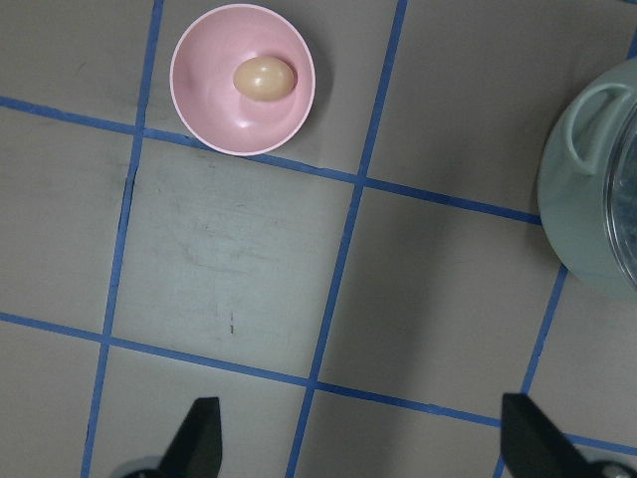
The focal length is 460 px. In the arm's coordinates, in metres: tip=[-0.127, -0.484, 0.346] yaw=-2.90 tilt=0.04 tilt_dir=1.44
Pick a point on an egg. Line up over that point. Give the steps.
Egg: at (264, 79)
Going straight down, the gripper lands at: (337, 245)
Gap right in the picture ≈ -0.071 m
Gap up in the picture ≈ 0.171 m
Picture right, in the arm's axes = (cos(yaw), sin(yaw)) = (cos(-2.90), sin(-2.90)) = (-0.971, -0.239)
Picture up, in the arm's axes = (-sin(yaw), cos(yaw)) = (0.239, -0.971)
Move = gap right * picture right + gap up * picture up = -0.071 * (-0.971, -0.239) + 0.171 * (0.239, -0.971) = (0.110, -0.149) m
Target = tip + move = (-0.127, -0.484) + (0.110, -0.149) = (-0.017, -0.633) m
Length of the move = sqrt(0.110^2 + (-0.149)^2) = 0.185 m
Already lined up (within 0.02 m)? 0.185 >= 0.02, so no
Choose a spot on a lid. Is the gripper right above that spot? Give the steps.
Lid: at (622, 169)
Going straight down, the gripper lands at: (337, 245)
Gap right in the picture ≈ 0.225 m
Gap up in the picture ≈ 0.081 m
Picture right, in the arm's axes = (cos(yaw), sin(yaw)) = (cos(-2.90), sin(-2.90)) = (-0.971, -0.239)
Picture up, in the arm's axes = (-sin(yaw), cos(yaw)) = (0.239, -0.971)
Move = gap right * picture right + gap up * picture up = 0.225 * (-0.971, -0.239) + 0.081 * (0.239, -0.971) = (-0.199, -0.132) m
Target = tip + move = (-0.127, -0.484) + (-0.199, -0.132) = (-0.326, -0.616) m
Length of the move = sqrt((-0.199)^2 + (-0.132)^2) = 0.239 m
Lined up (within 0.02 m)? 0.239 >= 0.02, so no
